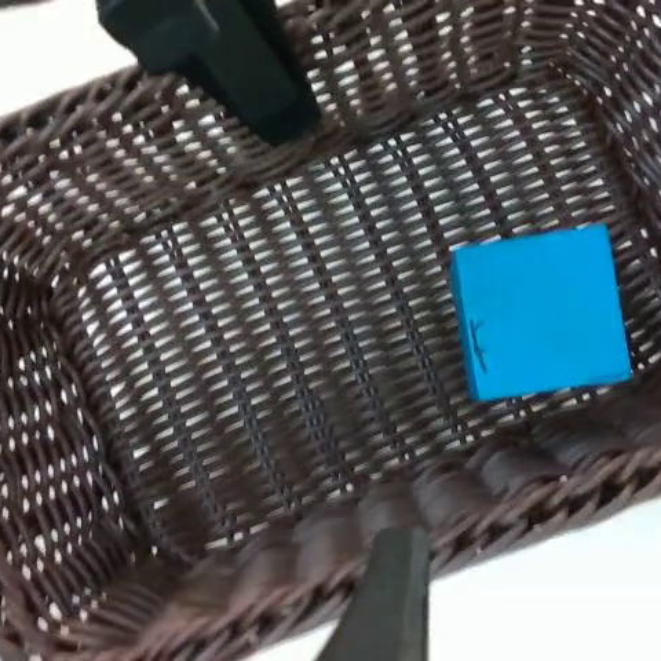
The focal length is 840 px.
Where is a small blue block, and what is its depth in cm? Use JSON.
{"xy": [546, 285], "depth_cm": 35.8}
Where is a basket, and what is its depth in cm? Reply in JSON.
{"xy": [208, 372], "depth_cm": 39.2}
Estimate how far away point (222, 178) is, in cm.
38.2
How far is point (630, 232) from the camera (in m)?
0.387
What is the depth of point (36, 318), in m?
0.374
